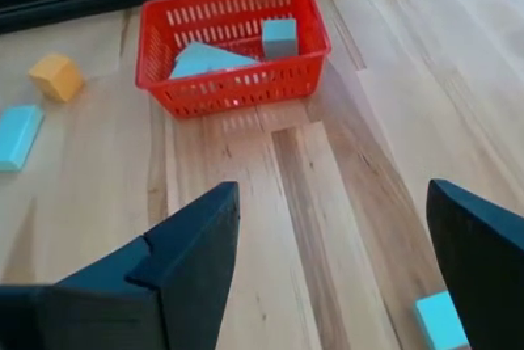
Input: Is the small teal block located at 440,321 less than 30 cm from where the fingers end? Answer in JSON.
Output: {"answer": true}
